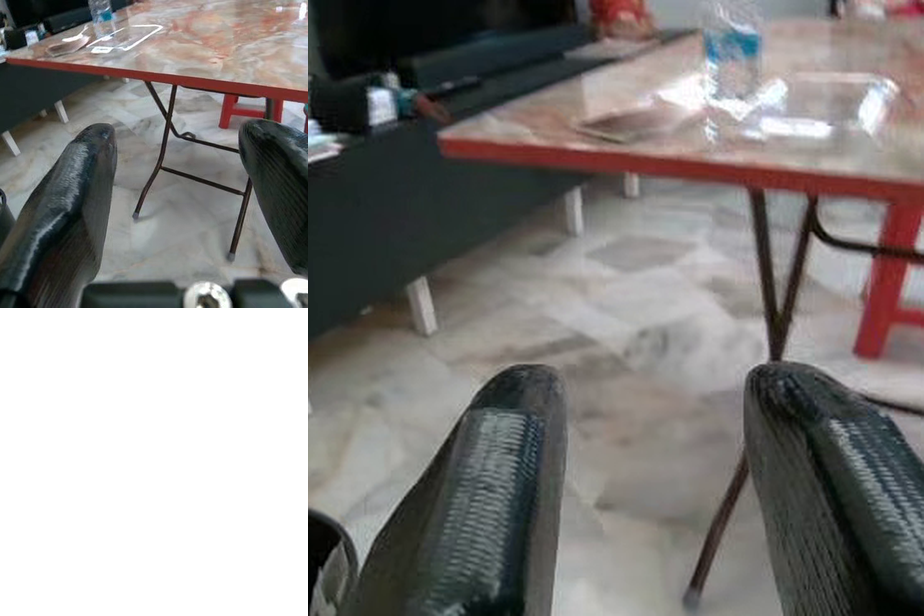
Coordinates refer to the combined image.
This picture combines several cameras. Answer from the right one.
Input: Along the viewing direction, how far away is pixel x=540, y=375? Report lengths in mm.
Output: Approximately 90 mm.
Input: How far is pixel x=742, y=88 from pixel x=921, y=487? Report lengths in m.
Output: That's roughly 0.611 m.
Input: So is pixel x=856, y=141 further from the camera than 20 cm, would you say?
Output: yes
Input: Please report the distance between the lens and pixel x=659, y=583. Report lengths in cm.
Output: Approximately 99.4 cm.
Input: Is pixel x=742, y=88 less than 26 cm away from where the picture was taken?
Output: no
